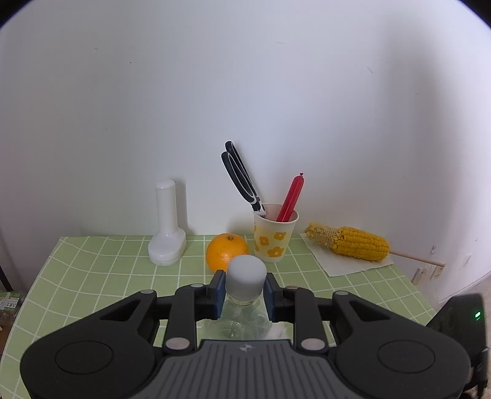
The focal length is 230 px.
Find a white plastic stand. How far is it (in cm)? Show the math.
Position in the image: (167, 224)
Edge pixels: (164, 266), (175, 183)
Size in the image = sqrt((175 - 164)**2 + (266 - 183)**2) = 84 px
Real size ~ 13.5 cm
Distance from the camera = focal length * real size / size in the image = 230 * 13.5 / 84 = 37.0 cm
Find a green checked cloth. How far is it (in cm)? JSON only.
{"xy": [101, 276], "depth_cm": 29.6}
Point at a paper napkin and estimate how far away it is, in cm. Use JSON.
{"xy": [341, 264], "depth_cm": 37.0}
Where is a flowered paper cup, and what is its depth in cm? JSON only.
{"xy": [272, 239], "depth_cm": 35.9}
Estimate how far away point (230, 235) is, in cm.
33.3
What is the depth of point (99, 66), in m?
0.289
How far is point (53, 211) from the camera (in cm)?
38.9
